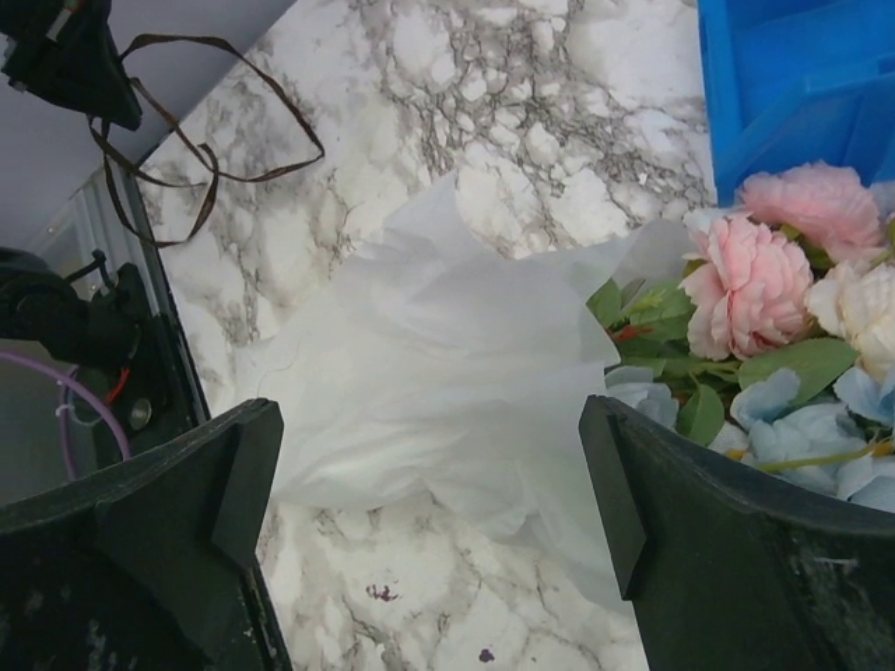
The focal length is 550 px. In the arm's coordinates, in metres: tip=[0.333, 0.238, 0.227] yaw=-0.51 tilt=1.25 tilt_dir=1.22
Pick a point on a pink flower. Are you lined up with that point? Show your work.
Pink flower: pixel (747, 294)
Where the gripper would land if lowered straight down: (561, 463)
Gap right in the image ≈ 0.093 m
Gap up in the image ≈ 0.069 m
Image right, in the arm's axes = (cos(yaw), sin(yaw)) = (cos(-0.51), sin(-0.51)) = (0.873, -0.488)
Image up, in the arm's axes = (-sin(yaw), cos(yaw)) = (0.488, 0.873)
Move = gap right × image right + gap up × image up = 0.093 × (0.873, -0.488) + 0.069 × (0.488, 0.873) = (0.115, 0.015) m
New position = tip + move = (0.333, 0.238) + (0.115, 0.015) = (0.448, 0.253) m
Length of the move = √(0.115² + 0.015²) = 0.116 m
Lined up (within 0.02 m)? 0.116 ≥ 0.02, so no
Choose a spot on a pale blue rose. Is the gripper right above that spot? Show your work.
Pale blue rose: pixel (629, 383)
Where the gripper would land if lowered straight down: (561, 463)
Gap right in the image ≈ 0.037 m
Gap up in the image ≈ 0.032 m
Image right, in the arm's axes = (cos(yaw), sin(yaw)) = (cos(-0.51), sin(-0.51)) = (0.873, -0.488)
Image up, in the arm's axes = (-sin(yaw), cos(yaw)) = (0.488, 0.873)
Move = gap right × image right + gap up × image up = 0.037 × (0.873, -0.488) + 0.032 × (0.488, 0.873) = (0.048, 0.010) m
New position = tip + move = (0.333, 0.238) + (0.048, 0.010) = (0.381, 0.248) m
Length of the move = √(0.048² + 0.010²) = 0.049 m
Lined up (within 0.02 m)? 0.049 ≥ 0.02, so no
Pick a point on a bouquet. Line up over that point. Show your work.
Bouquet: pixel (760, 355)
Where the gripper would land if lowered straight down: (561, 463)
Gap right in the image ≈ 0.094 m
Gap up in the image ≈ 0.045 m
Image right, in the arm's axes = (cos(yaw), sin(yaw)) = (cos(-0.51), sin(-0.51)) = (0.873, -0.488)
Image up, in the arm's axes = (-sin(yaw), cos(yaw)) = (0.488, 0.873)
Move = gap right × image right + gap up × image up = 0.094 × (0.873, -0.488) + 0.045 × (0.488, 0.873) = (0.104, -0.007) m
New position = tip + move = (0.333, 0.238) + (0.104, -0.007) = (0.437, 0.231) m
Length of the move = √(0.104² + (-0.007)²) = 0.104 m
Lined up before moving (within 0.02 m)? 0.104 ≥ 0.02, so no
